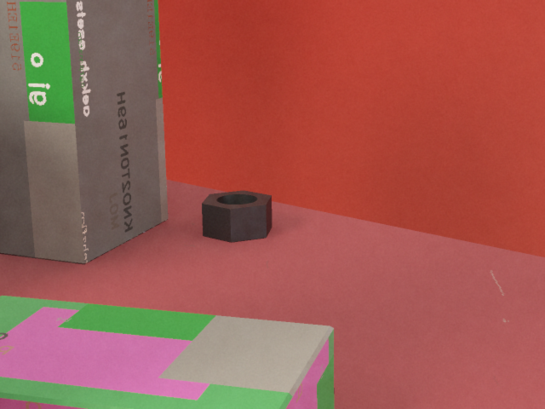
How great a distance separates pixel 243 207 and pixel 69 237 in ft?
0.221

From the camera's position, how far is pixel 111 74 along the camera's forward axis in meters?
0.360

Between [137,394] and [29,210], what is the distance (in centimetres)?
18.0

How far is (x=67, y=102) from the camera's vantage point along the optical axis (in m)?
0.340

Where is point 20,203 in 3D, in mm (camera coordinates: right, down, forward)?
(-93, 0, 359)

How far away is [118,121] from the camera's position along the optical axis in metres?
0.367

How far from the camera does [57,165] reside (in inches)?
13.71

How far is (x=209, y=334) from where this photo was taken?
22.3 centimetres

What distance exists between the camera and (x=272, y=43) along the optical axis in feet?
2.460

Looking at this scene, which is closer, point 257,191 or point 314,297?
point 314,297

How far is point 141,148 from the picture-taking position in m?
0.385

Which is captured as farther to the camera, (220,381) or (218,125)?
(218,125)

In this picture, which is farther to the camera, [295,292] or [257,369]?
[295,292]

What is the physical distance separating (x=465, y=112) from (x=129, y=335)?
1.530 feet

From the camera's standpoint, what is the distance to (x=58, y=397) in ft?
0.633

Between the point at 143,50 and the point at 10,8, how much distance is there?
58 millimetres

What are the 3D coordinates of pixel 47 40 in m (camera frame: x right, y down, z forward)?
(-0.078, -0.057, 0.337)
